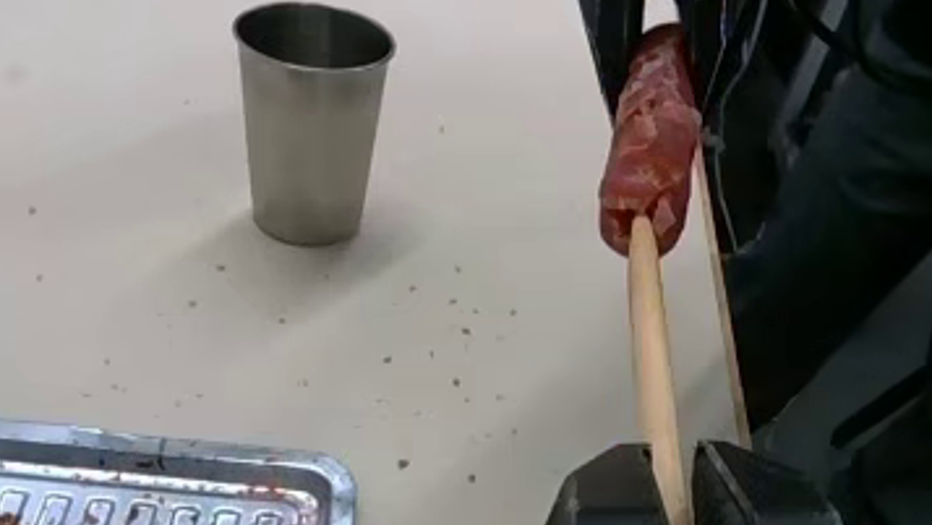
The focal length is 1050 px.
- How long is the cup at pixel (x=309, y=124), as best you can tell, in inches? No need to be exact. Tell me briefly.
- About 4 in.
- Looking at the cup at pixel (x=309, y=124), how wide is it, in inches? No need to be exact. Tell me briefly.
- Close to 2 in.
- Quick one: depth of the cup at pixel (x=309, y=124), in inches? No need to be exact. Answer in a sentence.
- Its depth is about 16 in.
